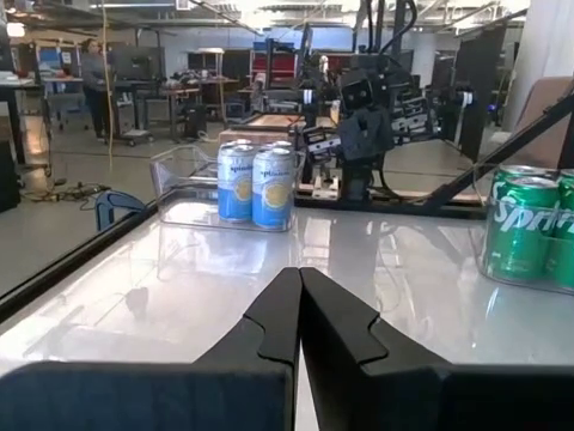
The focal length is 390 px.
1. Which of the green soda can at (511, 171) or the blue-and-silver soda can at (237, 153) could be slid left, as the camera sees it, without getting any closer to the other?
The blue-and-silver soda can
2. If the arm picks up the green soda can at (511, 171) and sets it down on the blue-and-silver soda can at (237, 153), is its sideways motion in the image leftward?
Yes
